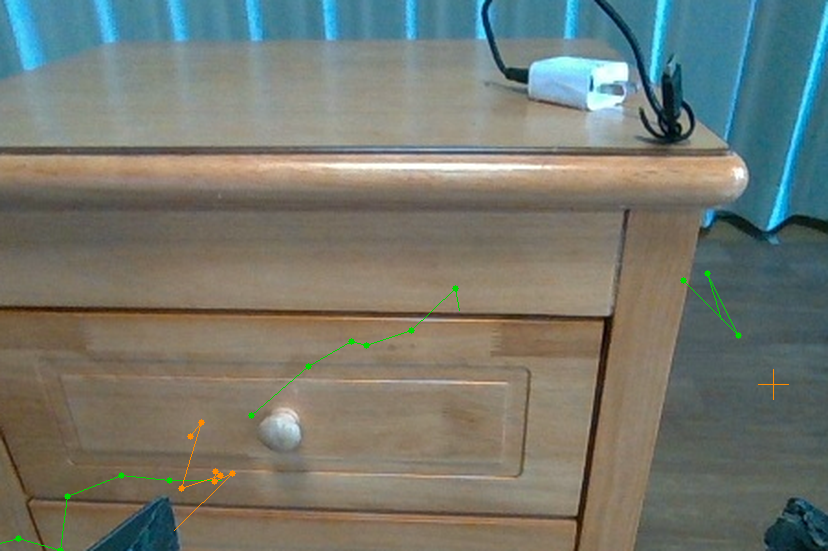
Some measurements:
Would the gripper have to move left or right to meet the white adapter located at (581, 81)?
right
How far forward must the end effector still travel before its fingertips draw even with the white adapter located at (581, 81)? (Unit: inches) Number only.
13.9
